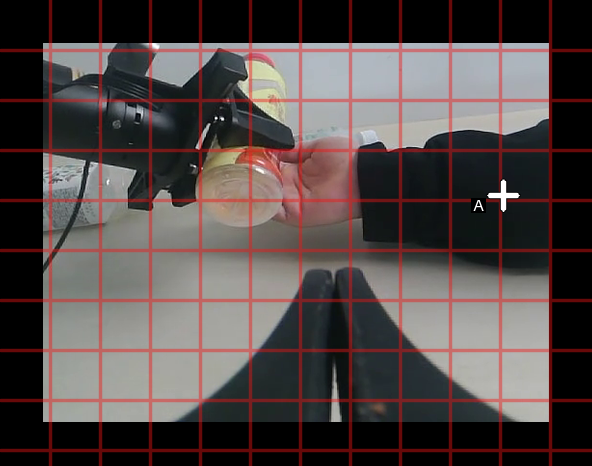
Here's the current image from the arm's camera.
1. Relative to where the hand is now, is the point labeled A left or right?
Right
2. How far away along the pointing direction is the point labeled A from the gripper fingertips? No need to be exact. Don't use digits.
Twenty-three centimetres
